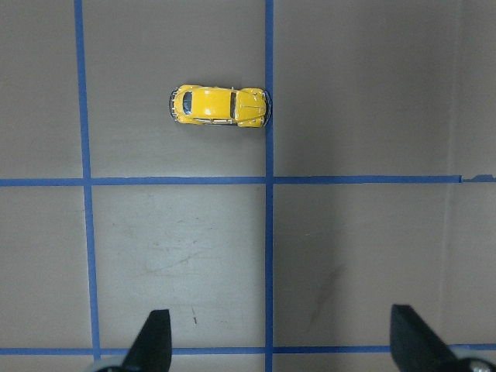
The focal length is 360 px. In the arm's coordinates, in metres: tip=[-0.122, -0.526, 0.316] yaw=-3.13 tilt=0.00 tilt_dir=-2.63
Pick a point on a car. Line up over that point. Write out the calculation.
Car: at (198, 105)
Spot straight below the gripper: (258, 204)
Error right in the picture: about -0.073 m
Error up in the picture: about 0.128 m
Picture right, in the arm's axes = (cos(yaw), sin(yaw)) = (cos(-3.13), sin(-3.13)) = (-1.000, -0.012)
Picture up, in the arm's axes = (-sin(yaw), cos(yaw)) = (0.012, -1.000)
Move = error right * picture right + error up * picture up = -0.073 * (-1.000, -0.012) + 0.128 * (0.012, -1.000) = (0.075, -0.127) m
New position = tip + move = (-0.122, -0.526) + (0.075, -0.127) = (-0.047, -0.653) m
Length of the move = sqrt(0.075^2 + (-0.127)^2) = 0.147 m
Lined up to begin with (within 0.02 m)? 0.147 >= 0.02, so no
